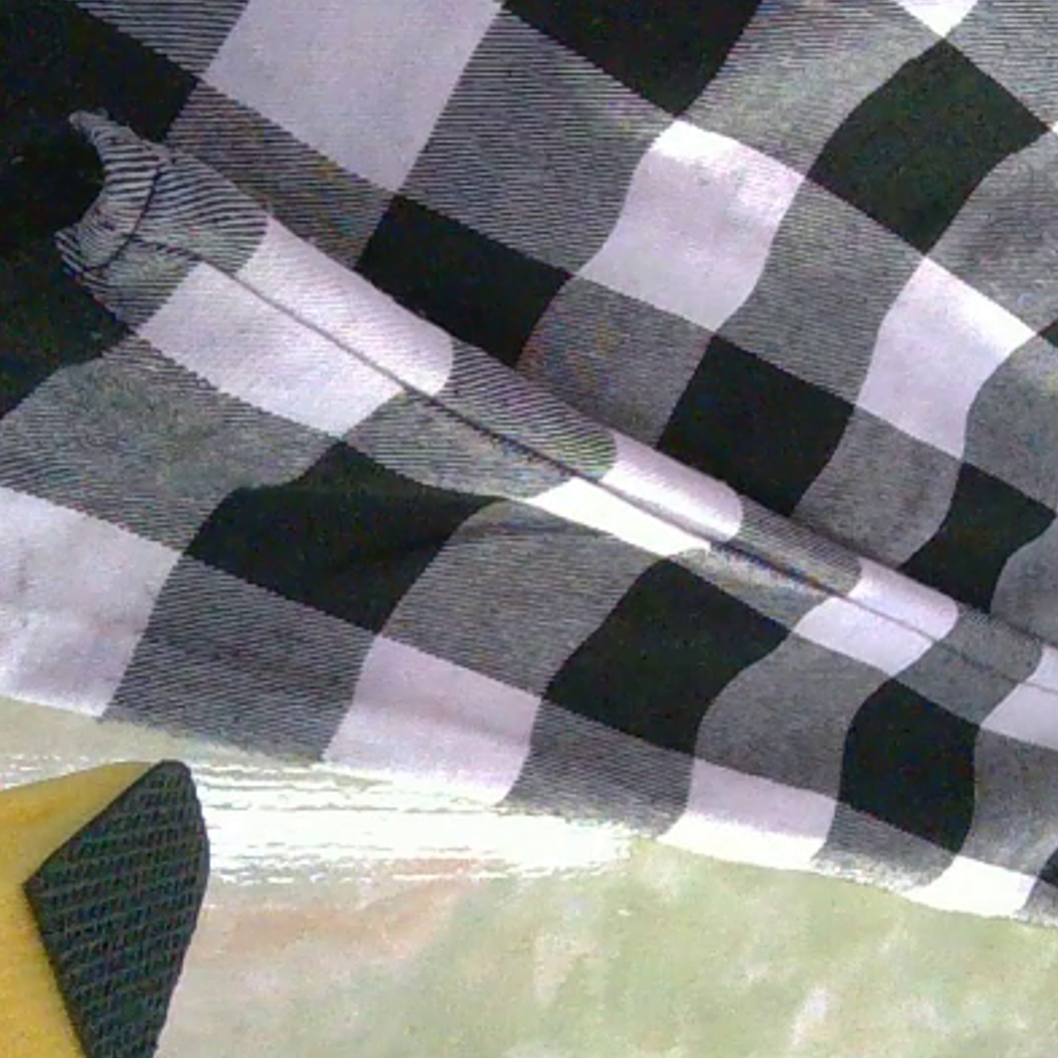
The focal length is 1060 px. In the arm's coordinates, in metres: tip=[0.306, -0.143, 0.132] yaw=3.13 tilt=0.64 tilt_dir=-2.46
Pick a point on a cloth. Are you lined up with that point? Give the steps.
Cloth: at (757, 316)
Spot straight below the gripper: (341, 519)
Gap right in the image ≈ 0.092 m
Gap up in the image ≈ 0.036 m
Image right, in the arm's axes = (cos(yaw), sin(yaw)) = (cos(3.13), sin(3.13)) = (-1.000, 0.012)
Image up, in the arm's axes = (-sin(yaw), cos(yaw)) = (-0.012, -1.000)
Move = gap right × image right + gap up × image up = 0.092 × (-1.000, 0.012) + 0.036 × (-0.012, -1.000) = (-0.092, -0.035) m
Target = tip + move = (0.306, -0.143) + (-0.092, -0.035) = (0.214, -0.178) m
Length of the move = √((-0.092)² + (-0.035)²) = 0.098 m
Lined up (within 0.02 m)? 0.098 ≥ 0.02, so no
